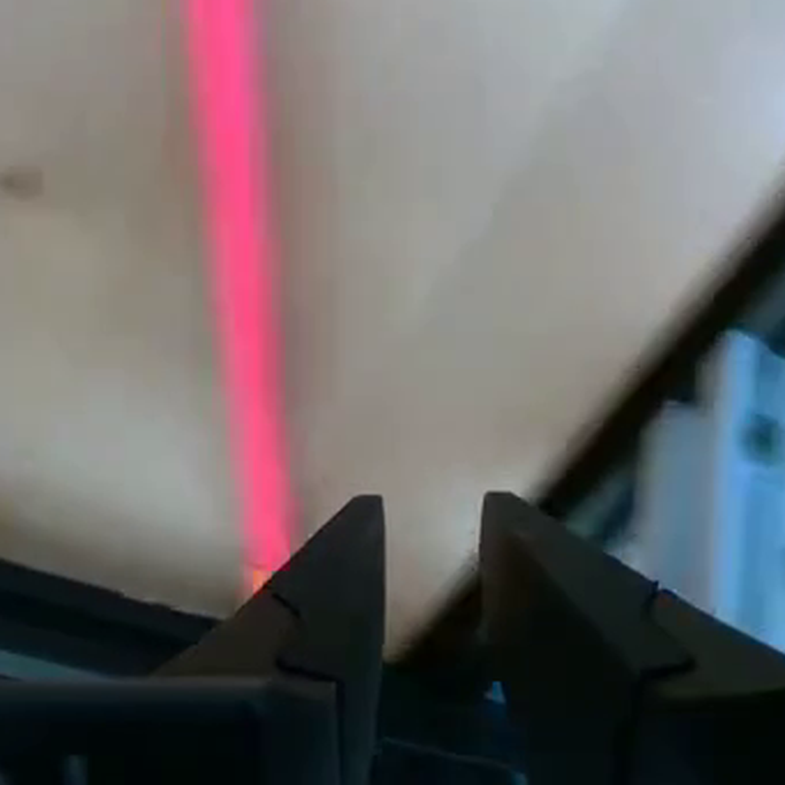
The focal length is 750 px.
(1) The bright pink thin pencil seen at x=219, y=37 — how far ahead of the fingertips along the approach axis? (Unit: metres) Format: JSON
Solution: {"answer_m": 0.019}
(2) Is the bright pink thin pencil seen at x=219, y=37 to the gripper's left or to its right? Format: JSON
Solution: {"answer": "left"}
